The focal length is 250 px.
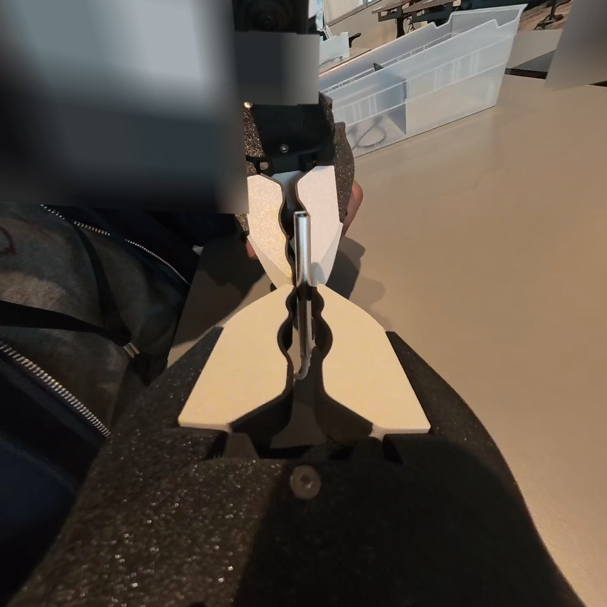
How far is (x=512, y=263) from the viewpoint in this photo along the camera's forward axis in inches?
7.95

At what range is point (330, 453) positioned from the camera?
15.7 centimetres

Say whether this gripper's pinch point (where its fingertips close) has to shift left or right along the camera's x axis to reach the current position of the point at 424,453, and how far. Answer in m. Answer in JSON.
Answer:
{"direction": "right", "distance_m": 0.027}

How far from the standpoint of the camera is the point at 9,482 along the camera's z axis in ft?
0.434

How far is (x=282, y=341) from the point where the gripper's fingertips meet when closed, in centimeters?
5.5

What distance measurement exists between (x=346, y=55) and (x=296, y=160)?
6.459ft

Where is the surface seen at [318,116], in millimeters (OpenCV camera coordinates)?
(10, -128, 174)

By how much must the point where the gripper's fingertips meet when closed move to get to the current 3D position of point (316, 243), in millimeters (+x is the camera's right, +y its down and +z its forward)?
(8, -31, 24)

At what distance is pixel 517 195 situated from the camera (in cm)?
24.9

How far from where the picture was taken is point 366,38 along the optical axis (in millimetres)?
4704

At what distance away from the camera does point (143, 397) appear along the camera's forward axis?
6.9 centimetres

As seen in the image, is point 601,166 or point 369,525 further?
point 601,166

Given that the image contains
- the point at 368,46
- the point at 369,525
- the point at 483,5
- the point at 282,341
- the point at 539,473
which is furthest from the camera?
the point at 368,46

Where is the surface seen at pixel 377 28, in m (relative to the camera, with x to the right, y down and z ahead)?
(1.330, -4.927, 4.570)

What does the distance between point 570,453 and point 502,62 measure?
0.482m

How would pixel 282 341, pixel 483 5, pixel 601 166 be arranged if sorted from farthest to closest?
pixel 483 5
pixel 601 166
pixel 282 341

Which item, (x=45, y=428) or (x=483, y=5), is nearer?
(x=45, y=428)

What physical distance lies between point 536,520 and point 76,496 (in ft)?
0.810

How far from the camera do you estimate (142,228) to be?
0.968ft

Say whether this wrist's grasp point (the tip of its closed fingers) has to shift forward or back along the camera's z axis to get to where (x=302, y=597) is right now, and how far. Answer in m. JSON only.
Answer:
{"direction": "back", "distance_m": 0.107}

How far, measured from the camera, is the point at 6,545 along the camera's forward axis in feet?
0.430

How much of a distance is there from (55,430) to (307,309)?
0.556 ft

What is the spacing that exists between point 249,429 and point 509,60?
0.785m

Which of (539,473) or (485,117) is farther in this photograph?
(485,117)

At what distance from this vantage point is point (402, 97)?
0.374 metres

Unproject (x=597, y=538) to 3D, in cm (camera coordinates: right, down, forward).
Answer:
(12.1, 9.6, 10.5)

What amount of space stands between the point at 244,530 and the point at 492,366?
6.78 inches
